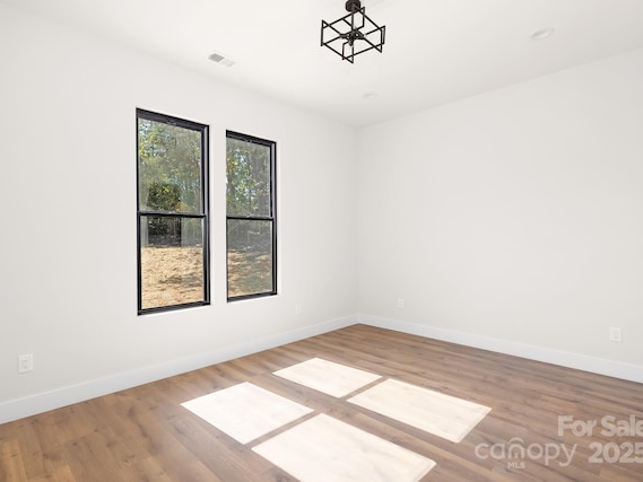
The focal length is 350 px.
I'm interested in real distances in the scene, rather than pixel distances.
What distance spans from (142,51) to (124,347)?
2.58 metres

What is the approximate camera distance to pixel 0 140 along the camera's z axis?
7.88 ft

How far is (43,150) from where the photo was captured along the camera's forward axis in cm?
257

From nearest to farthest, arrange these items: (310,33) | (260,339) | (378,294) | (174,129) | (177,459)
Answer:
(177,459)
(310,33)
(174,129)
(260,339)
(378,294)

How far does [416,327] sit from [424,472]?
9.41 ft

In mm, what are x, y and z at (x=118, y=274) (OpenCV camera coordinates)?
(-1717, 286, 2931)

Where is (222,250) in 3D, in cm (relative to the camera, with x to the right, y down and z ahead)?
(-104, 9, 365)

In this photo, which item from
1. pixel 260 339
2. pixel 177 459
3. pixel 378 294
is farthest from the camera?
pixel 378 294

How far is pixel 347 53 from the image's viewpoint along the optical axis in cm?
326

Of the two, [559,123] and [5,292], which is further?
[559,123]

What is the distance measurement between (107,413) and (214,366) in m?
1.08

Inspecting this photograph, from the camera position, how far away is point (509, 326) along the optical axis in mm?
3921

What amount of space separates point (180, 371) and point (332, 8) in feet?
10.9

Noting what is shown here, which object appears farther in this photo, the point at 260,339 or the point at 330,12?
the point at 260,339

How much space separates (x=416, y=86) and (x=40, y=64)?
3391mm

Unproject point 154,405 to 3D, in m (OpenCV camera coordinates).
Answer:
(-1.28, 1.26, 2.66)

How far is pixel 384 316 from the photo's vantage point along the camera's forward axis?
16.5ft

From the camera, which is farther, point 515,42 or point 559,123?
point 559,123

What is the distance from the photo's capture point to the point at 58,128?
8.66 feet

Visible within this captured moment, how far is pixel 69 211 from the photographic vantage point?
8.81 feet

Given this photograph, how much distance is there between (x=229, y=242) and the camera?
3.83 m

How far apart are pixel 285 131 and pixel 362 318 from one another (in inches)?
115

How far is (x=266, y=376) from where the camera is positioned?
3246 millimetres
